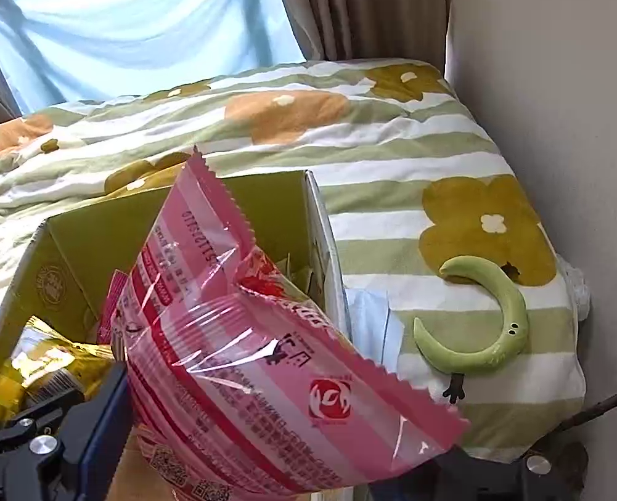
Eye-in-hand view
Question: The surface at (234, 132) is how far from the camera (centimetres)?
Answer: 82.8

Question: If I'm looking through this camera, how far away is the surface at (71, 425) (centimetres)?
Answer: 7.1

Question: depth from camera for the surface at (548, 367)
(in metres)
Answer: 0.439

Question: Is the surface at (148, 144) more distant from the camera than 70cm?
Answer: Yes

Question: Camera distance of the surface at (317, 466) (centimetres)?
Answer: 7.4

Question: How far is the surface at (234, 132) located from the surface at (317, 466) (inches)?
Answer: 32.9

